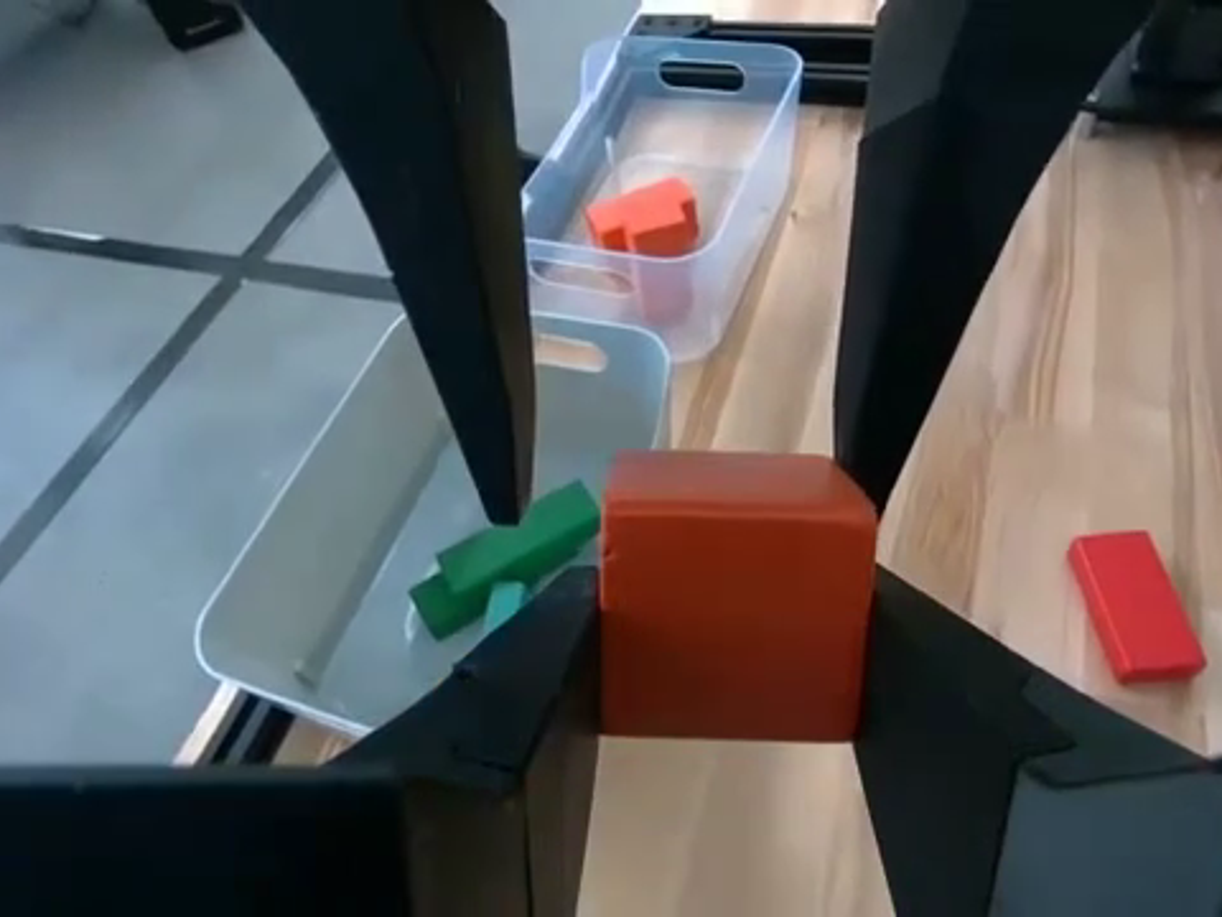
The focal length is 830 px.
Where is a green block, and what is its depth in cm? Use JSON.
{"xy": [515, 551], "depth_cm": 36.7}
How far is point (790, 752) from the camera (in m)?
0.330
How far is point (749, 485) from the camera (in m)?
0.098
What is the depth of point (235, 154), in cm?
250.2
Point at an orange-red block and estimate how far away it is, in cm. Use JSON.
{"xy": [734, 526], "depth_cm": 9.0}
